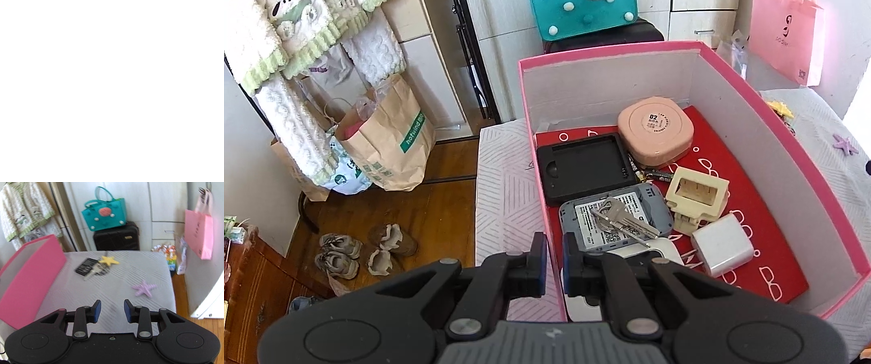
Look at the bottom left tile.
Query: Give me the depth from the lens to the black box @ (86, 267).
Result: Approx. 30.7 centimeters
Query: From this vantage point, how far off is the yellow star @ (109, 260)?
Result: Approx. 30.3 centimeters
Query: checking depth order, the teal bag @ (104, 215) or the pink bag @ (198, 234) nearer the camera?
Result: The pink bag
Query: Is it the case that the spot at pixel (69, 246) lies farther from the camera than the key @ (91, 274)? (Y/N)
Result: Y
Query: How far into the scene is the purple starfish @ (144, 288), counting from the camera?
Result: Approx. 22.8 centimeters
